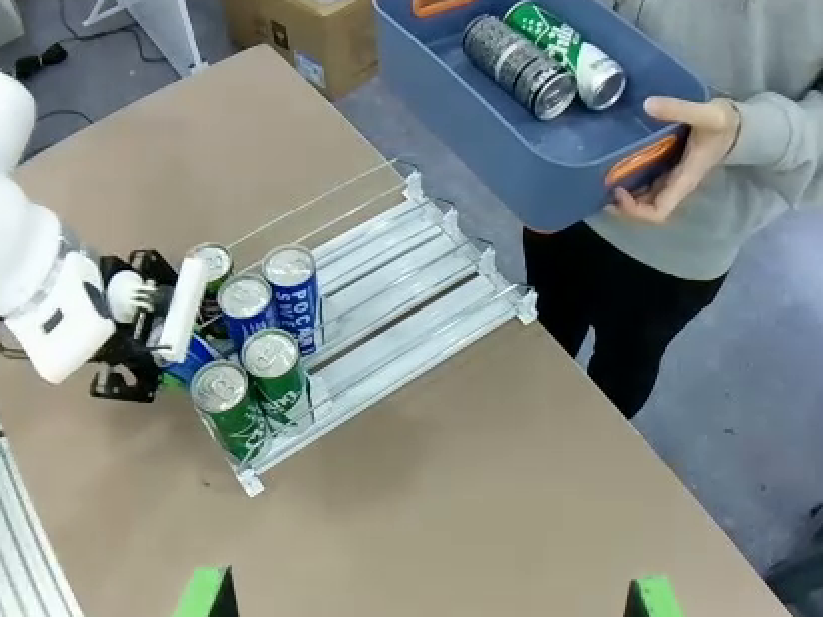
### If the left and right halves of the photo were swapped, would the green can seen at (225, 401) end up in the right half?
yes

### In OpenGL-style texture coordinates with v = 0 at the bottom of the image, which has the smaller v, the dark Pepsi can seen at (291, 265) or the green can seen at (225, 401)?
the green can

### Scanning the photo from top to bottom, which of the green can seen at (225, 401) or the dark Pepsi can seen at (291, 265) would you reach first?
the dark Pepsi can

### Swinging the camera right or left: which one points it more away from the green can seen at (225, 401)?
right

